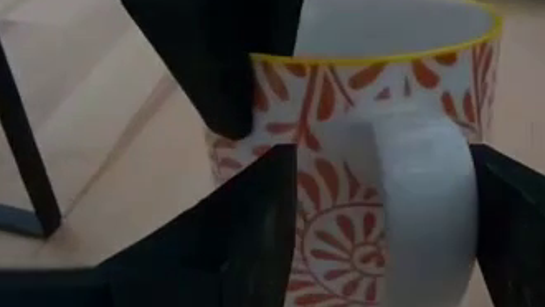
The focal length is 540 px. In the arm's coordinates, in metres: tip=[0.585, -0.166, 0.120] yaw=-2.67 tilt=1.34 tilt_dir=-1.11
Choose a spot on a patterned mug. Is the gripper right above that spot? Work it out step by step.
Patterned mug: at (379, 94)
Spot straight below the gripper: (390, 174)
Offset right in the picture ~ -0.004 m
Offset up in the picture ~ 0.010 m
Picture right, in the arm's axes = (cos(yaw), sin(yaw)) = (cos(-2.67), sin(-2.67)) = (-0.891, -0.454)
Picture up, in the arm's axes = (-sin(yaw), cos(yaw)) = (0.454, -0.891)
Move = offset right * picture right + offset up * picture up = -0.004 * (-0.891, -0.454) + 0.010 * (0.454, -0.891) = (0.008, -0.007) m
Target = tip + move = (0.585, -0.166) + (0.008, -0.007) = (0.593, -0.173) m
Distance to move = sqrt(0.008**2 + (-0.007)**2) = 0.011 m
Lined up (within 0.02 m)? 0.011 < 0.02, so yes
